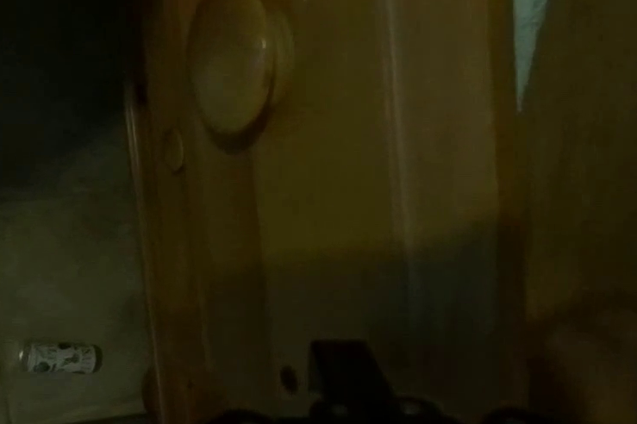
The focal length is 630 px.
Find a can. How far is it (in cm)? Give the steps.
Pixel: (63, 357)
Edge pixels: (15, 355), (102, 359)
Span in pixels = √((102 - 15)² + (359 - 355)²) = 87 px
True span ≈ 11.5 cm
Depth = focal length × true span / span in pixels = 630 × 11.5 / 87 = 83.3 cm
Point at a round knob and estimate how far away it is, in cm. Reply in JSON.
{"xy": [231, 64], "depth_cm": 20.6}
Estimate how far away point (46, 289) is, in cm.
85.1
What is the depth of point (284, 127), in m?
0.213
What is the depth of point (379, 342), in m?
0.197
